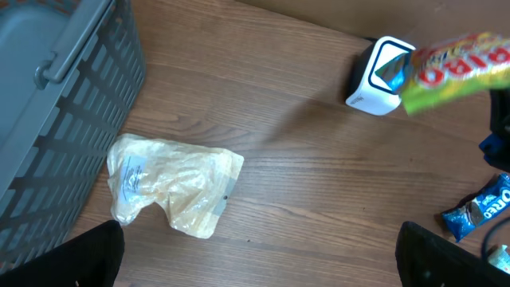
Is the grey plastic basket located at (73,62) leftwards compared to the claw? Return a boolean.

True

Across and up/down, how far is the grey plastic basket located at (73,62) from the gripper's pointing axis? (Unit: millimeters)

Move the gripper 136mm left and 43mm up.

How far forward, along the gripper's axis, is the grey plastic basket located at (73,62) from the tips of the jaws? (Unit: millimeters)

127mm along the approach axis.

